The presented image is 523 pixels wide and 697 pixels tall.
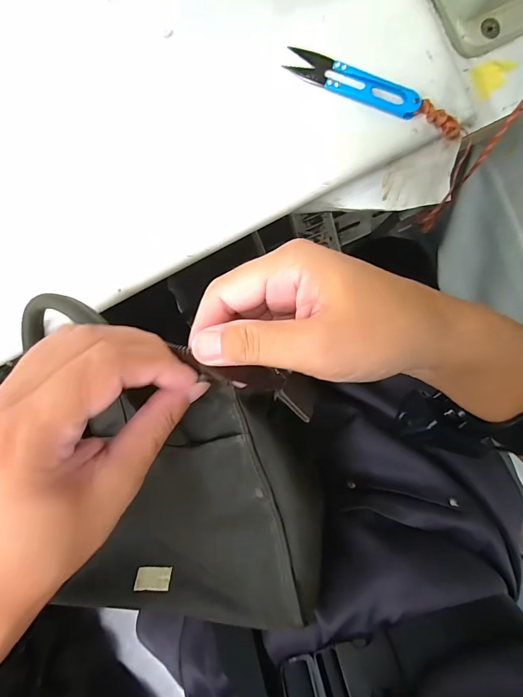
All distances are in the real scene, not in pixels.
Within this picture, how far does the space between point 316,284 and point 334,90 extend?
18.6 cm

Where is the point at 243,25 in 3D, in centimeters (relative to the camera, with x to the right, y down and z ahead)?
(-1.3, -23.6, 26.1)

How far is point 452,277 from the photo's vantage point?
0.651 m

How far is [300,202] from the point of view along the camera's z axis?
0.890ft

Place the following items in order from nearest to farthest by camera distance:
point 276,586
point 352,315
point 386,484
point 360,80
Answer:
point 352,315
point 276,586
point 360,80
point 386,484

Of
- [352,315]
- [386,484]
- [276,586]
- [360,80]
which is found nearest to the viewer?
[352,315]

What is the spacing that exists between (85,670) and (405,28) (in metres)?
0.928

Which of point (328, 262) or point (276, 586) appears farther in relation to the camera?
point (276, 586)

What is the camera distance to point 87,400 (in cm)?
14.1

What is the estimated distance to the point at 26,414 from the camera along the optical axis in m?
0.135

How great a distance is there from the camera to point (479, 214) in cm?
54.4

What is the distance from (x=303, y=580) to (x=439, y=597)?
0.391 feet

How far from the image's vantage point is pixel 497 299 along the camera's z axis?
1.945 ft

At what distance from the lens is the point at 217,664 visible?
10.73 inches

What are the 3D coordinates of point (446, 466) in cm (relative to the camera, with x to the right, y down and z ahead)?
(18.7, 11.9, 36.3)

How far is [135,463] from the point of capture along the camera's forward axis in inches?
6.65

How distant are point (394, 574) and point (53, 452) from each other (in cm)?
26.6

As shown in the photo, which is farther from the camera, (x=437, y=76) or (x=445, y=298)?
(x=437, y=76)

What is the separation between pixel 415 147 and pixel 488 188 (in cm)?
32.3

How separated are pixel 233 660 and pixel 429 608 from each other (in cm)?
15.0

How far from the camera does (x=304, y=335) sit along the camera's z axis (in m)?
0.164

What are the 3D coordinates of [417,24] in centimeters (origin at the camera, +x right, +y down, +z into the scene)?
(11.3, -23.5, 26.0)

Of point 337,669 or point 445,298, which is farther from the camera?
point 337,669
